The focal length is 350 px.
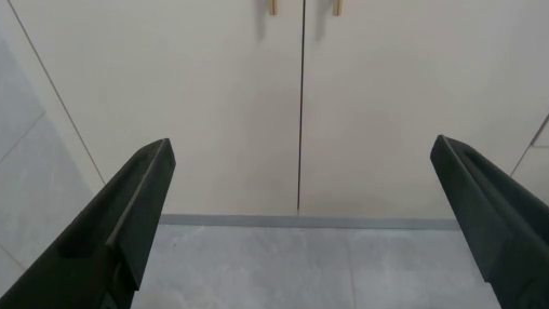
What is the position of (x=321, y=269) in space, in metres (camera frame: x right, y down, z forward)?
(0.106, 0.259, 0.788)

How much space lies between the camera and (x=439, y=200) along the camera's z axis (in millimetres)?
705

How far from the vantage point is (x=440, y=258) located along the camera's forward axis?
0.799 meters

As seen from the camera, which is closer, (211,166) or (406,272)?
(211,166)

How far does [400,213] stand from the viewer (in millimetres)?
737

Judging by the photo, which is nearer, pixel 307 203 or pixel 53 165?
pixel 53 165

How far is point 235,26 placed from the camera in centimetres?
48.2

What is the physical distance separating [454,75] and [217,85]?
1.153 feet

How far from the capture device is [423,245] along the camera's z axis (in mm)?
824

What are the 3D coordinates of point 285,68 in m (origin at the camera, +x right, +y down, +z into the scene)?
(0.017, -0.126, 0.522)

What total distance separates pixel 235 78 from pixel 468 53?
33.3 cm

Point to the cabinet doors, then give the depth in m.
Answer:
(388, 94), 0.543 m

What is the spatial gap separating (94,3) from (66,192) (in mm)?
358

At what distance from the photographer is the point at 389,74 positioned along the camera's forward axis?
518 millimetres

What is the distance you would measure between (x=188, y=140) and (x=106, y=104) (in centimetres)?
14.4

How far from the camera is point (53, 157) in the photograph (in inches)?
24.36

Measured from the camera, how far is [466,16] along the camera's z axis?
454 mm

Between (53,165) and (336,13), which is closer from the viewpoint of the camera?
(336,13)
